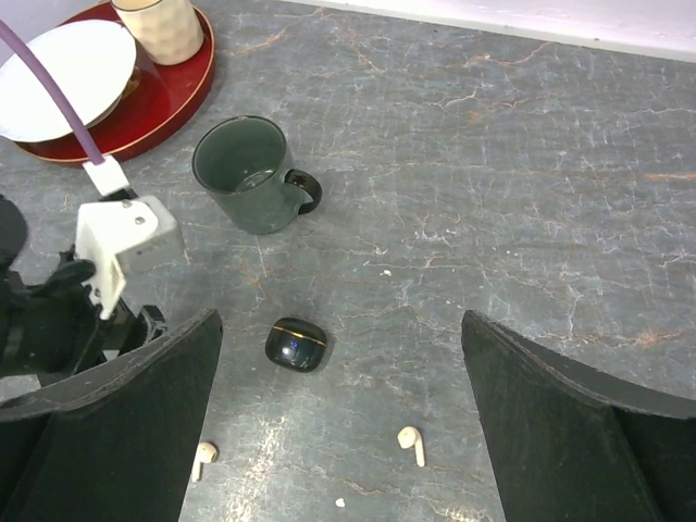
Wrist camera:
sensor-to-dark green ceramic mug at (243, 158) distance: 17 in
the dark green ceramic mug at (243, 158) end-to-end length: 5 in
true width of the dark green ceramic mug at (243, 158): 3 in
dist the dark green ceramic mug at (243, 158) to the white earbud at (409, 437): 12 in
